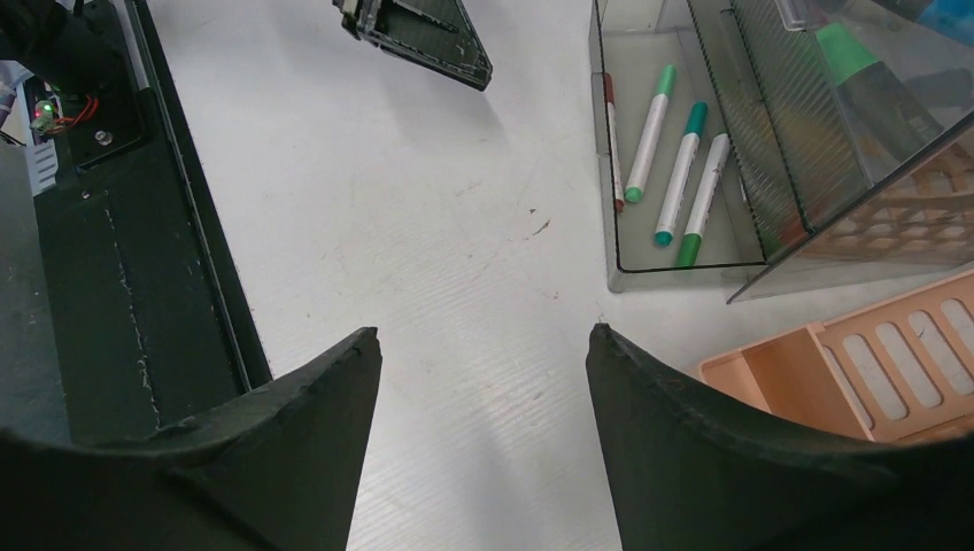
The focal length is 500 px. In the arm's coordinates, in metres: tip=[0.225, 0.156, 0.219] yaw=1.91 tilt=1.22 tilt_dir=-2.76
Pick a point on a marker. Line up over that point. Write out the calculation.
Marker: pixel (667, 77)
Where the gripper would land: (518, 405)
Offset right in the image: about 0.129 m
Offset up in the image: about 0.261 m
Image right, in the arm's axes = (cos(yaw), sin(yaw)) = (cos(1.91), sin(1.91)) = (-0.333, 0.943)
Image up, in the arm's axes = (-sin(yaw), cos(yaw)) = (-0.943, -0.333)
Move = offset right * image right + offset up * image up = 0.129 * (-0.333, 0.943) + 0.261 * (-0.943, -0.333) = (-0.289, 0.035) m
New position = tip + move = (0.225, 0.156) + (-0.289, 0.035) = (-0.064, 0.191) m
Distance to move = sqrt((-0.289)^2 + 0.035^2) = 0.291 m
Lined up before moving (within 0.02 m)? 0.291 >= 0.02, so no
